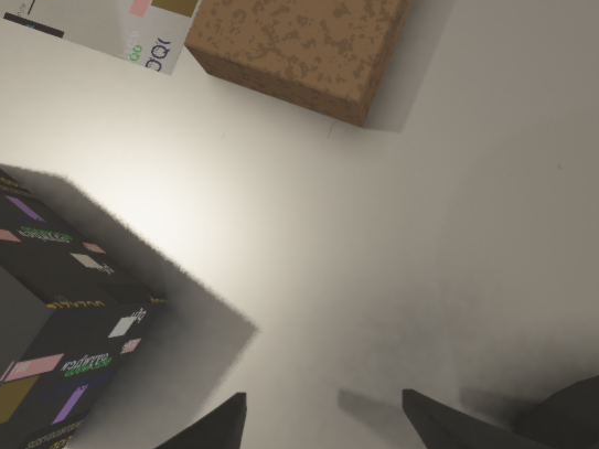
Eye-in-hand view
The distance from the camera to the box at pixel x=18, y=324 is 13.5 centimetres.
When the surface at x=7, y=107 and the surface at x=437, y=210 are compared by distance to the camera, the closer is the surface at x=437, y=210.
Between the box at pixel x=18, y=324 and the surface at x=437, y=210, the distance is 14.0 centimetres.
Taking depth into account, the surface at x=589, y=172 and the surface at x=258, y=365 are 13.7 centimetres apart.
From where the picture was taken, the surface at x=589, y=172 is about 18.9 centimetres away.
The depth of the surface at x=258, y=365 is 19.9 centimetres.
The surface at x=340, y=415 has a depth from the camera of 19.2 centimetres.
